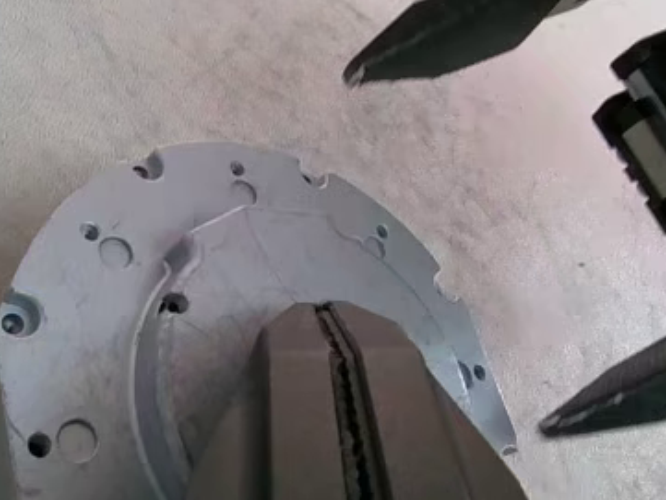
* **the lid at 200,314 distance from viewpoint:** 4.2 inches
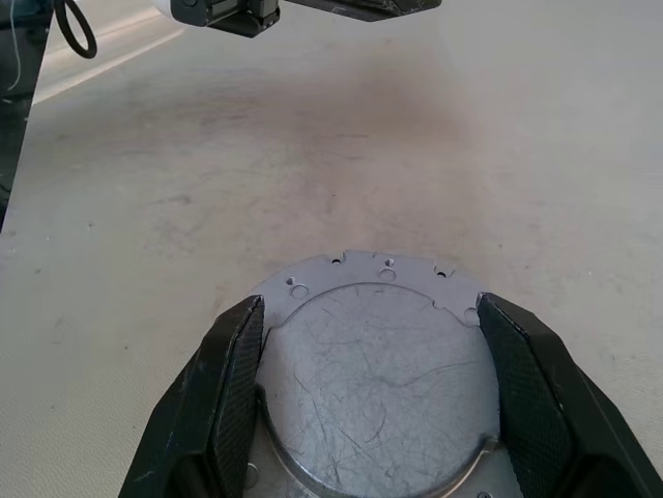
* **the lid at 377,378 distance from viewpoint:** 3.7 inches
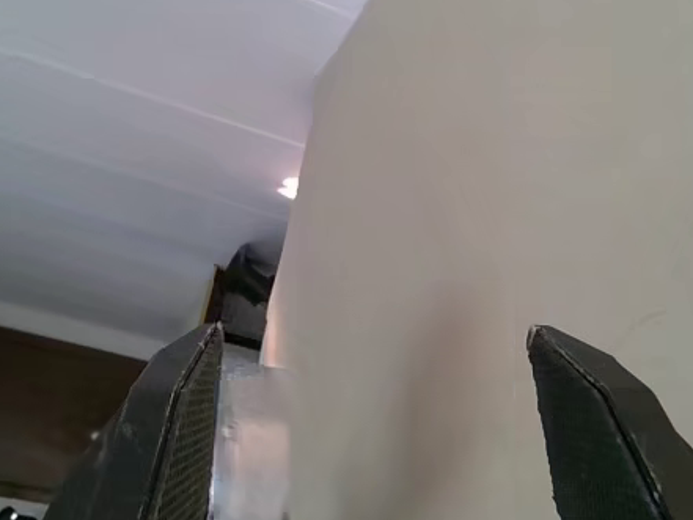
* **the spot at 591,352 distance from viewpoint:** 3.8 inches
